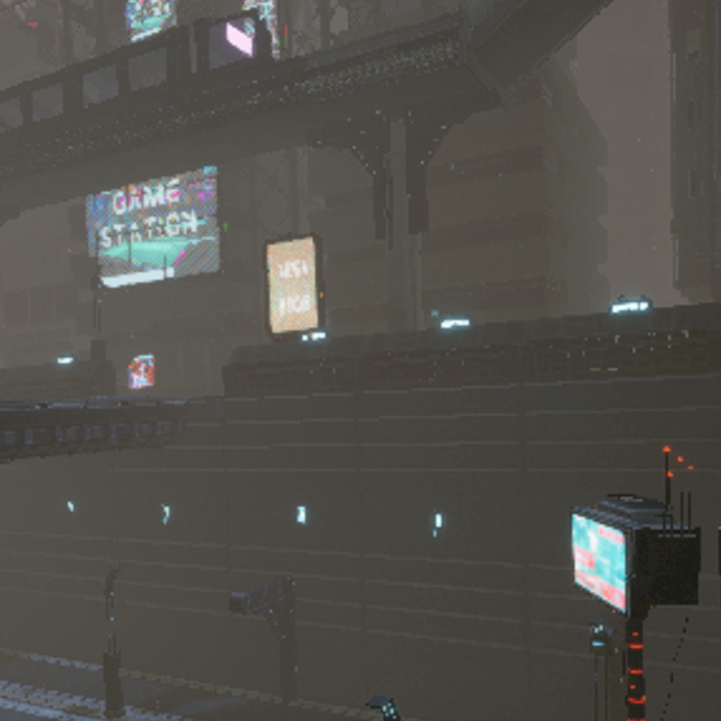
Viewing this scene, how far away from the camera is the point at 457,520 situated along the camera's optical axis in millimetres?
28262

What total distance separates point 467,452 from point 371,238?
16722 millimetres

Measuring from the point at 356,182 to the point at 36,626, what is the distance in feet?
89.4

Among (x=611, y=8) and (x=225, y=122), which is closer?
(x=225, y=122)

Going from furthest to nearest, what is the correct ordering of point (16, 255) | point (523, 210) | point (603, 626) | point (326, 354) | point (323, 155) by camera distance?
point (16, 255) > point (323, 155) > point (523, 210) > point (326, 354) > point (603, 626)

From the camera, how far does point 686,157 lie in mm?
39401

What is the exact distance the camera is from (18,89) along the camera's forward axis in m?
38.5

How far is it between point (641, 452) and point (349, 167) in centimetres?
2270

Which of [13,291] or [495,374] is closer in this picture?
[495,374]

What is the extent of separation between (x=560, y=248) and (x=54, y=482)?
26416mm

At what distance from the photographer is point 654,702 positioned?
25.4 m

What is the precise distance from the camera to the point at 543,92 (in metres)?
40.6

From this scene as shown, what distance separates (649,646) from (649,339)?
9.54 metres

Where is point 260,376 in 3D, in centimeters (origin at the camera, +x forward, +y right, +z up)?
(3241, -414, -79)

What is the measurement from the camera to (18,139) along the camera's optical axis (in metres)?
38.4

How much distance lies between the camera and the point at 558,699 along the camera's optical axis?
87.1 ft

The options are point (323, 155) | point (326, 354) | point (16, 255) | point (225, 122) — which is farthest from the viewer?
point (16, 255)

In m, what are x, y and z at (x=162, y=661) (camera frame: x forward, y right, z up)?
(33.43, -8.75, -13.31)

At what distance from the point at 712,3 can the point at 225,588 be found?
1175 inches

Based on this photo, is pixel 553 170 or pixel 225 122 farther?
pixel 553 170

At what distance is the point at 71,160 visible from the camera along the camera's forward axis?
123 feet

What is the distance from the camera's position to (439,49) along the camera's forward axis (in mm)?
29884

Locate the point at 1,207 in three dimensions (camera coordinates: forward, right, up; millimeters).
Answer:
(43043, -19623, 8124)
